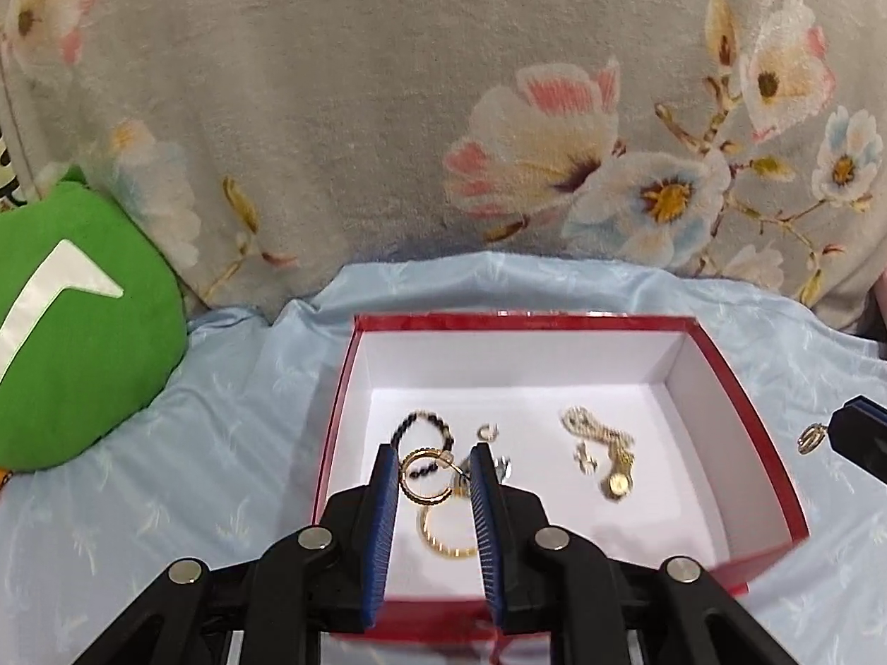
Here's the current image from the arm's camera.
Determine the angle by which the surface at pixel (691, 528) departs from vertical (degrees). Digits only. 89
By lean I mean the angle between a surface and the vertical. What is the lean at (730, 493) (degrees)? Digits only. 4
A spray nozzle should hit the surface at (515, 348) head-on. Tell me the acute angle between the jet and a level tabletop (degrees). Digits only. 3
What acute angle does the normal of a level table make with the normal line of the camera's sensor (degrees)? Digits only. 51
